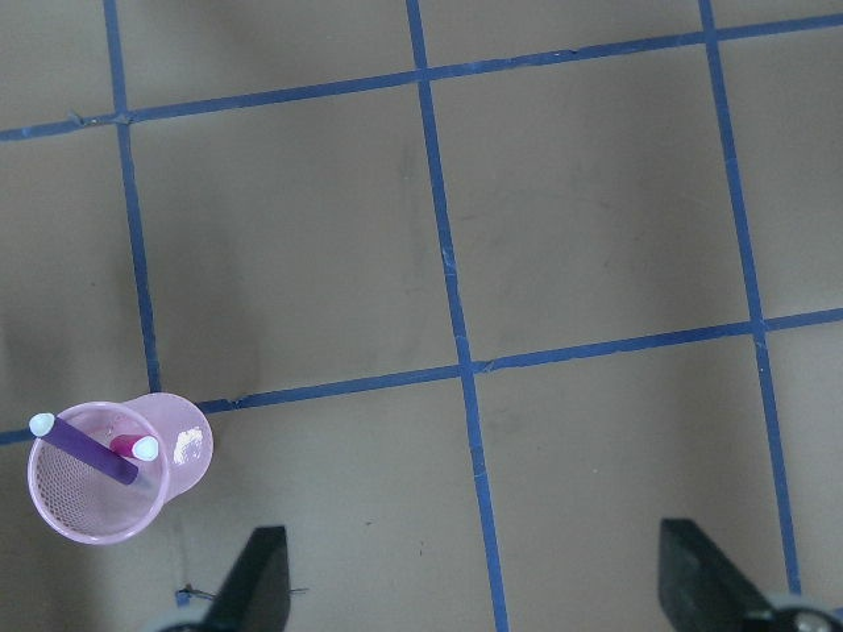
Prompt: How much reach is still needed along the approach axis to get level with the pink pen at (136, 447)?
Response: 0.207 m.

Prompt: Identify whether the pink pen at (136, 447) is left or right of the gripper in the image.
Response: Left.

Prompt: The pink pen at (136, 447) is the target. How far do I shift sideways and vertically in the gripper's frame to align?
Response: Left: 0.187 m; down: 0.045 m.

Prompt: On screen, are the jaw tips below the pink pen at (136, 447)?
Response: Yes.

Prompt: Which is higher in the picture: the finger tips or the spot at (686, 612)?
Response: The finger tips.

